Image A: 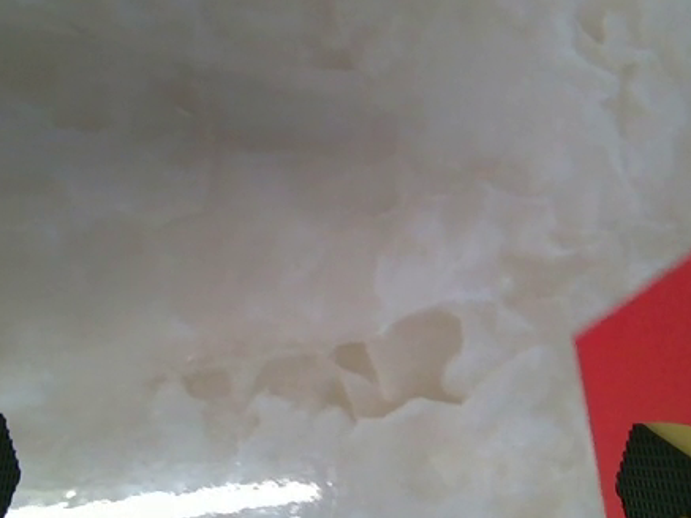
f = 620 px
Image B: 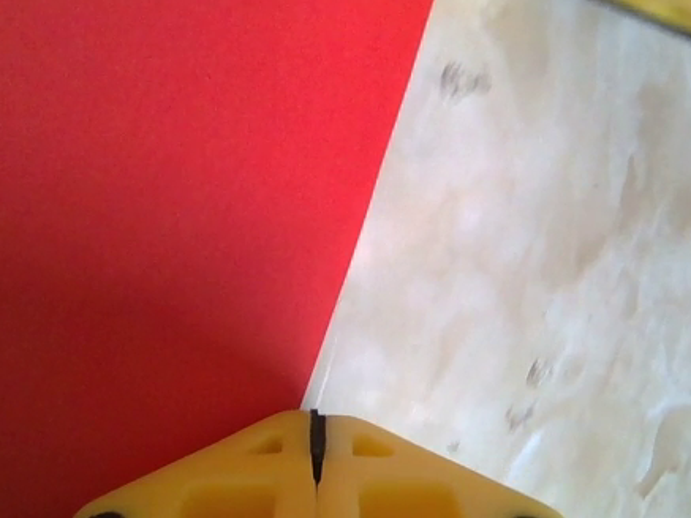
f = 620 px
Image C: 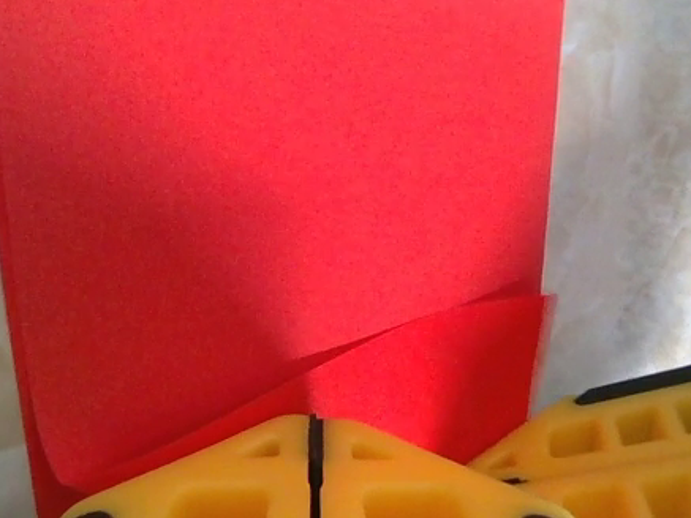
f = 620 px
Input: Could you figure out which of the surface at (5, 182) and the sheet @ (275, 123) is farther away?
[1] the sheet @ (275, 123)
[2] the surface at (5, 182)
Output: 1
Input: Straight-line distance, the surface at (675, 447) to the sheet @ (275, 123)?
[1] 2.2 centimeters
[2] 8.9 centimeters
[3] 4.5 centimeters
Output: 2
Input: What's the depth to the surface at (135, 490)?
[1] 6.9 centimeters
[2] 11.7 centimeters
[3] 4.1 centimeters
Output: 1
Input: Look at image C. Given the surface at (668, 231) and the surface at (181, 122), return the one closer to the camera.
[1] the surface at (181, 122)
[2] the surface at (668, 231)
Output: 1
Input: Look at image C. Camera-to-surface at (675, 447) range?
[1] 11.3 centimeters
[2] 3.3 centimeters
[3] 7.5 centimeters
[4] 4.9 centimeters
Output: 1
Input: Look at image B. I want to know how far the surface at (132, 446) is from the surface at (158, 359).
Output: 1.1 centimeters.
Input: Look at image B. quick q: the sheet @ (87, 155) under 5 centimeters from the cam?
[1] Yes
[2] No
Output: 2
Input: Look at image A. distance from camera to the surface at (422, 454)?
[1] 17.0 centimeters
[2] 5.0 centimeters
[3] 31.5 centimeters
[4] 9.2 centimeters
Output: 1
